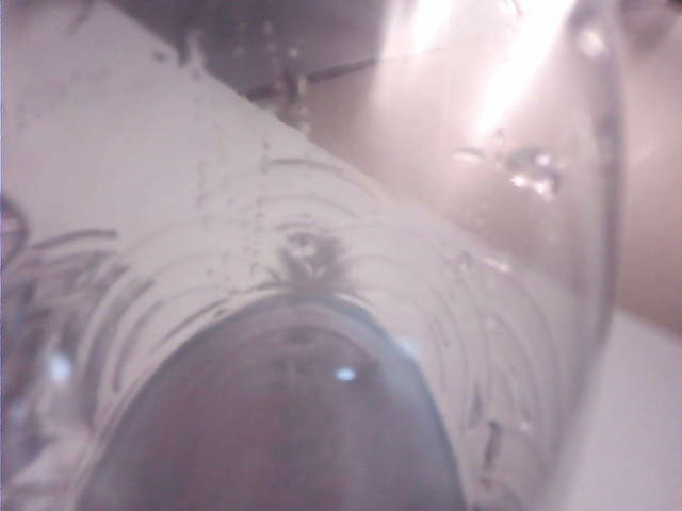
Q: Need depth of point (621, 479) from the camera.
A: 25.1 cm
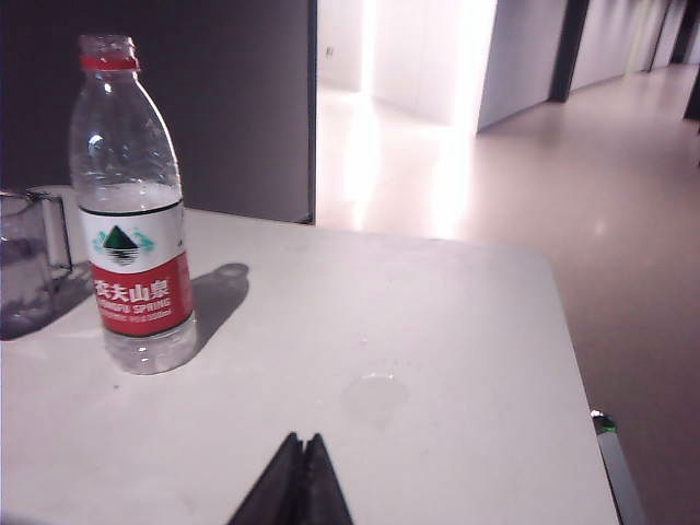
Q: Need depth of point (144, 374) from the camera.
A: 37.3 cm
